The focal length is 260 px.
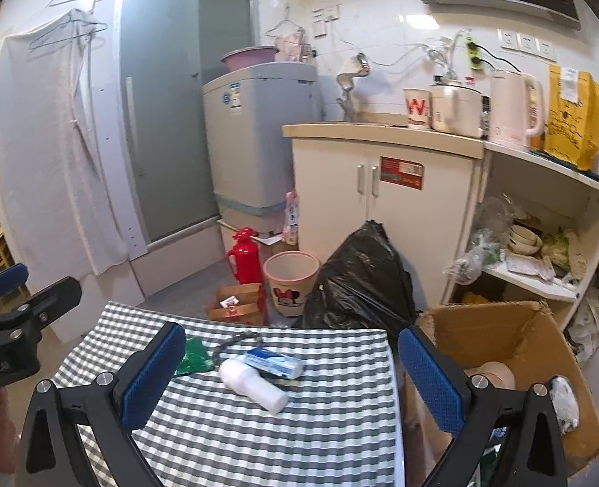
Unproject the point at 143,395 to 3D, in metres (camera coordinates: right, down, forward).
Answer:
(-0.052, 0.051, 0.063)

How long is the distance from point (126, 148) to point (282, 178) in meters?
0.789

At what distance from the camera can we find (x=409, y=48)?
0.801 m

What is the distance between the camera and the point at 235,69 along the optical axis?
3.481 feet

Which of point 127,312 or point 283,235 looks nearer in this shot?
point 127,312

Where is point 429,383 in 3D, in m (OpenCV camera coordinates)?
(0.049, 0.052, 0.077)

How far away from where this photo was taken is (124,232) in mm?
1085

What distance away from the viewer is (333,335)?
0.384m

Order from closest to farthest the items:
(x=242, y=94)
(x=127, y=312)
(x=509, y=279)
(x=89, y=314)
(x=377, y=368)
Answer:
(x=377, y=368) < (x=127, y=312) < (x=509, y=279) < (x=242, y=94) < (x=89, y=314)

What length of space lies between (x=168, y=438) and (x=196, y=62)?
155.3 cm

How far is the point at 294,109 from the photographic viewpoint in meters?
1.043

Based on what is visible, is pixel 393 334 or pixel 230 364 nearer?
pixel 230 364

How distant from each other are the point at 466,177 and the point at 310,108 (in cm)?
81.2

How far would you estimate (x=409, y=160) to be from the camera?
676 mm

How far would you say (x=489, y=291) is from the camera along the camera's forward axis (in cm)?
87.8

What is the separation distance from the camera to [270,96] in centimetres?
93.7

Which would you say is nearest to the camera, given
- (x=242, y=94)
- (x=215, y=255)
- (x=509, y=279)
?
(x=509, y=279)

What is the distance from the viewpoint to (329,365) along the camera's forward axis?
33.7 cm

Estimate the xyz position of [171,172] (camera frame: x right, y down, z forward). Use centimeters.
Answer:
(-67.2, -37.7, 120.1)

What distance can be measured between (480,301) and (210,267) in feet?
4.835

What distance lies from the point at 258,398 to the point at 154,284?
1287 mm

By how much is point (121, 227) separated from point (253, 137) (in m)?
0.793

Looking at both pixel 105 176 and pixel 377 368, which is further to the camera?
pixel 105 176
